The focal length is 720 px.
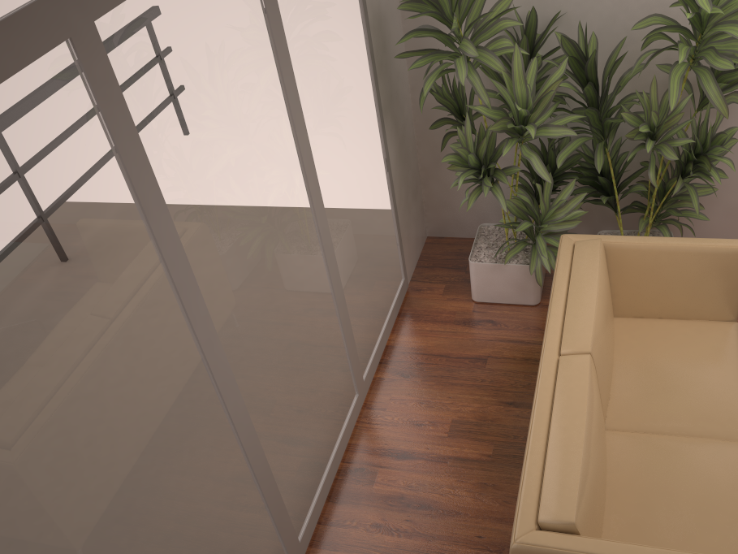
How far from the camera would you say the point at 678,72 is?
322cm

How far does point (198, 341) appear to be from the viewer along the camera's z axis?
2.28 metres

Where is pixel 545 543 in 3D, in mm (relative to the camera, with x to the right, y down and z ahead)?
(565, 850, 2215)

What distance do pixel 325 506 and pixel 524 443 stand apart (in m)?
1.04

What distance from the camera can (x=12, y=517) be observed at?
1.58 m

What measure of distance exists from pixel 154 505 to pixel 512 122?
2.44 meters

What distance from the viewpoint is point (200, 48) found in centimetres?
225

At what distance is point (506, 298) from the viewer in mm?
4383

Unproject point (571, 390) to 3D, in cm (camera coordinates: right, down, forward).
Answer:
(77, 43, 268)

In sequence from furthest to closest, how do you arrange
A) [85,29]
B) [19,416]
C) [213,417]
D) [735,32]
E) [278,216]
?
1. [735,32]
2. [278,216]
3. [213,417]
4. [85,29]
5. [19,416]

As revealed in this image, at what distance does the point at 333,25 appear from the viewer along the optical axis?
327 centimetres

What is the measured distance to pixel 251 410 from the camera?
265 cm

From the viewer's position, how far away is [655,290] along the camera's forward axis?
347 cm

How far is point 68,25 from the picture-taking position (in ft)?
5.63

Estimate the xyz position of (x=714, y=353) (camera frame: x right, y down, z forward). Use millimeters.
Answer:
(1590, 352, 3250)

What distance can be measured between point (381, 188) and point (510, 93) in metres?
0.93

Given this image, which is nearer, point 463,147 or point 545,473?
point 545,473

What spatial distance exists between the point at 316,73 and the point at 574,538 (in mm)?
2096

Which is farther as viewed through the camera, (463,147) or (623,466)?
(463,147)

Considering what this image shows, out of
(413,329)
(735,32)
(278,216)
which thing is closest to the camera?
(278,216)

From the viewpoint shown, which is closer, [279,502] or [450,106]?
[279,502]

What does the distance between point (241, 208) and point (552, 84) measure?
168 centimetres

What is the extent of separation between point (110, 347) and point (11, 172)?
20.6 inches
